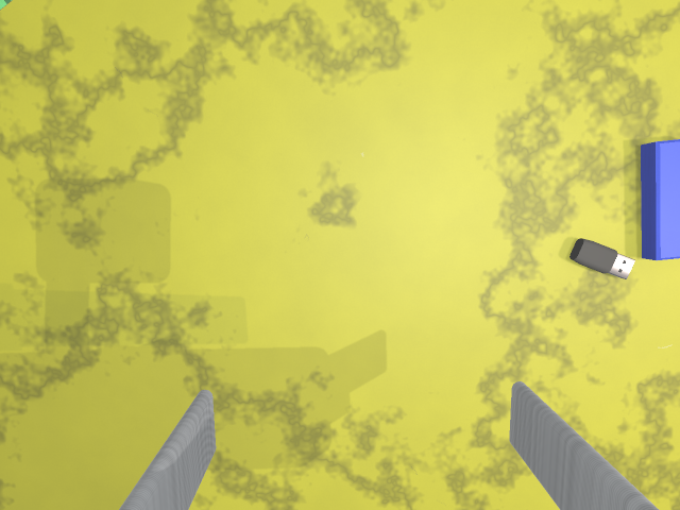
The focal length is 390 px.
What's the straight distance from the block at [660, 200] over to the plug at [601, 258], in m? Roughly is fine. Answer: The distance is about 0.04 m.
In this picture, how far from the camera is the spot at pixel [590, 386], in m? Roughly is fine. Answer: It's 0.24 m away.
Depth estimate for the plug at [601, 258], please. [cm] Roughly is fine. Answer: Depth: 22 cm.
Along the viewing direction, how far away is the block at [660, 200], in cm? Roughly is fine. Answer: About 21 cm from the camera.
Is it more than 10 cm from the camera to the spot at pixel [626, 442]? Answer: yes
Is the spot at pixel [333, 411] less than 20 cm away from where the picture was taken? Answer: no
